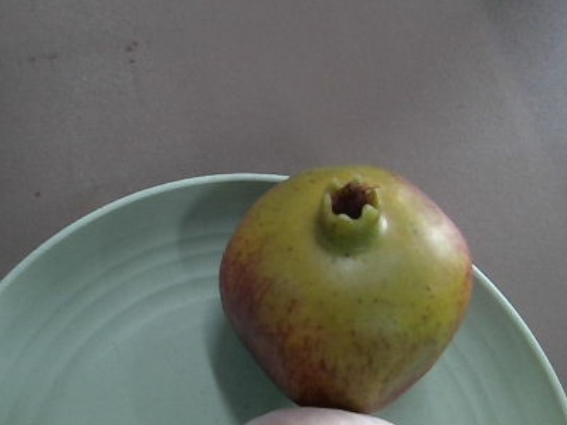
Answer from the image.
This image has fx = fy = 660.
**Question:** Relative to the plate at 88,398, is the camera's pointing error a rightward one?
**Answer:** yes

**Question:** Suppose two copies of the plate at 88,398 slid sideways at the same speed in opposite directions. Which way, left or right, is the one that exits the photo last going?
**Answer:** right

